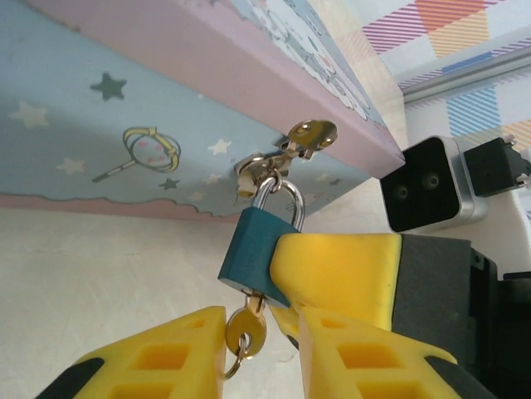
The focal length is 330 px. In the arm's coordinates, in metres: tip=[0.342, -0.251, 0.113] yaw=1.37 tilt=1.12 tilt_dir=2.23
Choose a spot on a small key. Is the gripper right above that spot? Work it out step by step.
Small key: at (247, 320)
Going straight down, the gripper lands at: (250, 323)
Gap right in the image ≈ -0.003 m
Gap up in the image ≈ 0.001 m
Image right, in the arm's axes = (cos(yaw), sin(yaw)) = (cos(1.37), sin(1.37)) = (0.199, 0.980)
Image up, in the arm's axes = (-sin(yaw), cos(yaw)) = (-0.980, 0.199)
Move = gap right × image right + gap up × image up = -0.003 × (0.199, 0.980) + 0.001 × (-0.980, 0.199) = (-0.002, -0.003) m
Target = tip + move = (0.342, -0.251) + (-0.002, -0.003) = (0.340, -0.254) m
Distance to move = √((-0.002)² + (-0.003)²) = 0.004 m
Lined up (within 0.02 m)? 0.004 < 0.02, so yes
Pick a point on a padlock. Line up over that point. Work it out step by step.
Padlock: at (244, 272)
Going straight down, the gripper lands at: (250, 323)
Gap right in the image ≈ -0.007 m
Gap up in the image ≈ 0.014 m
Image right, in the arm's axes = (cos(yaw), sin(yaw)) = (cos(1.37), sin(1.37)) = (0.199, 0.980)
Image up, in the arm's axes = (-sin(yaw), cos(yaw)) = (-0.980, 0.199)
Move = gap right × image right + gap up × image up = -0.007 × (0.199, 0.980) + 0.014 × (-0.980, 0.199) = (-0.015, -0.004) m
Target = tip + move = (0.342, -0.251) + (-0.015, -0.004) = (0.327, -0.255) m
Distance to move = √((-0.015)² + (-0.004)²) = 0.016 m
Already lined up (within 0.02 m)? 0.016 < 0.02, so yes
